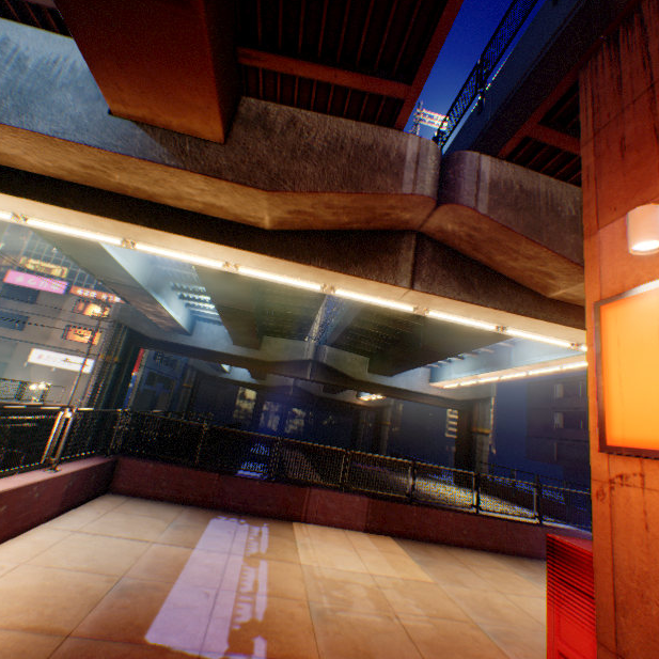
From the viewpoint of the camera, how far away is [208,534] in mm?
7815

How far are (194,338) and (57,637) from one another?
2442 centimetres

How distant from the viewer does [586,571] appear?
12.5ft

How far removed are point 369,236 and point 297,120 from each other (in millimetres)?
2892

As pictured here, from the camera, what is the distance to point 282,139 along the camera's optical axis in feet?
22.2

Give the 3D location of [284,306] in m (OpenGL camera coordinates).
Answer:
(-2.78, 1.49, -21.09)

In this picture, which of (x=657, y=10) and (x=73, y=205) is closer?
(x=657, y=10)

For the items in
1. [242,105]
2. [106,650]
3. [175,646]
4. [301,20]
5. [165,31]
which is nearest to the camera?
[106,650]

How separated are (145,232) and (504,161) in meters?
8.14

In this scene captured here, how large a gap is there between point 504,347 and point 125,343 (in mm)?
27028

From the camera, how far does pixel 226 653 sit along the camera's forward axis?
4.19 meters

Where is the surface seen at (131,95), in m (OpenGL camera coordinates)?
(-3.44, 4.08, -5.87)

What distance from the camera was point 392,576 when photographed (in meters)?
7.44

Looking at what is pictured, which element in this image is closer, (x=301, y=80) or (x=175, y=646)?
(x=175, y=646)

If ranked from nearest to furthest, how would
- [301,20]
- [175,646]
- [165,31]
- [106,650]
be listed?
[106,650] → [175,646] → [165,31] → [301,20]

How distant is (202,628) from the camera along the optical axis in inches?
179

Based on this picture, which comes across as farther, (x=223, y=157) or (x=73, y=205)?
(x=73, y=205)

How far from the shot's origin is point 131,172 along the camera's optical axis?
21.6 feet

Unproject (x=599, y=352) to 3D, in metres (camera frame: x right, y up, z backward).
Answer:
(2.97, -0.25, -3.79)

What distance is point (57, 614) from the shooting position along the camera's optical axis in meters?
4.29

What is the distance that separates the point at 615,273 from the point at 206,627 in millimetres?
6820

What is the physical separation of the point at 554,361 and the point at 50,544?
62.8 feet
